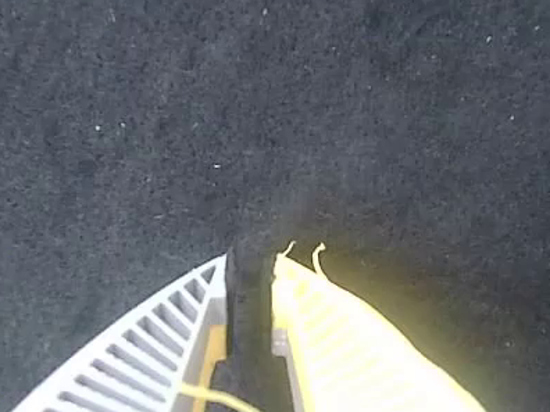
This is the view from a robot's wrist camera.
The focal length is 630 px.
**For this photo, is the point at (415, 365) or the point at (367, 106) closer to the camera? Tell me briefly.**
Closer: the point at (415, 365)

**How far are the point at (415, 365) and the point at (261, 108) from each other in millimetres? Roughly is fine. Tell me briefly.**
Somewhere around 68 millimeters.

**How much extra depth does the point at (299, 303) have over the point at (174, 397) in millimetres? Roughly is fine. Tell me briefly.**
Depth difference is 23 millimeters.

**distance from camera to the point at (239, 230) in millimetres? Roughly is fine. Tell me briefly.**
Approximately 141 millimeters.

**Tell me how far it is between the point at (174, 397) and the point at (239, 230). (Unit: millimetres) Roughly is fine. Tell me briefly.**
My estimate is 52 millimeters.

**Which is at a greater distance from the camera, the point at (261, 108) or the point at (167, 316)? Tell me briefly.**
The point at (261, 108) is farther.

